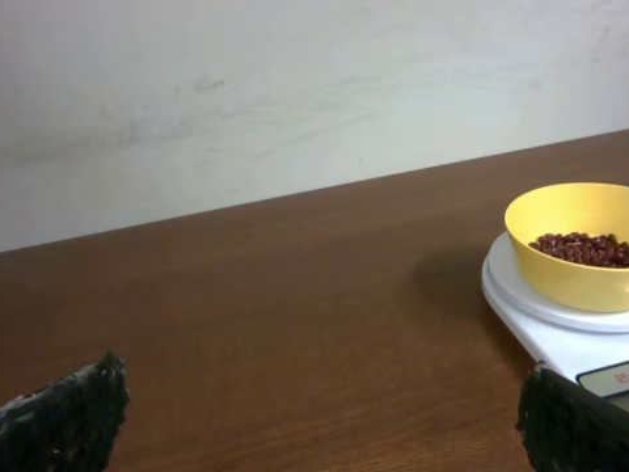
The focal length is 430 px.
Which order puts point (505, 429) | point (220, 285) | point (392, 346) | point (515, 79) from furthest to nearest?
point (515, 79) → point (220, 285) → point (392, 346) → point (505, 429)

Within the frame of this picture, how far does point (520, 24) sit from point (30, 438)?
666 millimetres

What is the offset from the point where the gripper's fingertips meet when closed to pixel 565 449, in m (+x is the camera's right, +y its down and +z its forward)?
(0.047, 0.008, -0.014)

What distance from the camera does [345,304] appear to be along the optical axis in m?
0.394

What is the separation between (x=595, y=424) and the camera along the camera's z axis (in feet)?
0.234

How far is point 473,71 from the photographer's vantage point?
580 mm

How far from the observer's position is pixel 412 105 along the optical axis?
0.592m

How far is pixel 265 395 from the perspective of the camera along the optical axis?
12.51 inches

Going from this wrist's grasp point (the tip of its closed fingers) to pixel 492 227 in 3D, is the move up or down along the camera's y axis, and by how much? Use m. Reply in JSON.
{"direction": "up", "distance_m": 0.043}

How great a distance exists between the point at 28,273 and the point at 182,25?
0.365 m

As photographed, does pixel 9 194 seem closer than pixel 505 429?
No

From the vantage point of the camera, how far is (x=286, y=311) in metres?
0.400

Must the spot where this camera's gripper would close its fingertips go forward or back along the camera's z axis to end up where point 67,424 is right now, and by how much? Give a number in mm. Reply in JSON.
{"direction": "back", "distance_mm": 19}

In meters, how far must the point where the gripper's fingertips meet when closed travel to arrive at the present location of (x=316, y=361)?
0.253

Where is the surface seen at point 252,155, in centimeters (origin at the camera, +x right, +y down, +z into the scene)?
(-8.6, -11.3, 59.9)

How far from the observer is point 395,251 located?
0.457 meters

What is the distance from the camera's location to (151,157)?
1.912 ft

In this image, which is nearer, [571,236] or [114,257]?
[571,236]

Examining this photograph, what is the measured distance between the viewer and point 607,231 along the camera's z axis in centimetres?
34.1

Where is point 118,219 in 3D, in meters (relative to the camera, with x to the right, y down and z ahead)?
(-0.280, -0.023, 0.618)

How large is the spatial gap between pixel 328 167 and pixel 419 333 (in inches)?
13.18

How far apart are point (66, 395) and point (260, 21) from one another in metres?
0.533

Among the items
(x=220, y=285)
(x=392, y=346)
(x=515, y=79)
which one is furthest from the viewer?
(x=515, y=79)

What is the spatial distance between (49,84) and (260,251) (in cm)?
32.9

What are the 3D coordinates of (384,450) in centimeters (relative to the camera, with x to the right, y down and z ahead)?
(4.4, 13.4, 26.4)

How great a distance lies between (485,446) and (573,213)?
21.7cm
